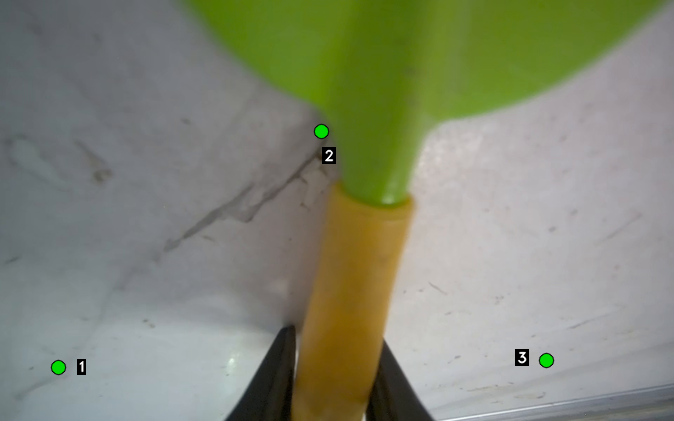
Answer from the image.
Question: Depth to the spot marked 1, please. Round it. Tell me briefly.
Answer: Close to 10 centimeters.

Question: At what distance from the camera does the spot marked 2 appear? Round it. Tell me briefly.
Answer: 5 centimeters, roughly.

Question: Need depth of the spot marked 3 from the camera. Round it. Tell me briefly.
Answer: I'd say 14 centimeters.

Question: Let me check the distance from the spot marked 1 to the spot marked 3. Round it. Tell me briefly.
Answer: Somewhere around 25 centimeters.

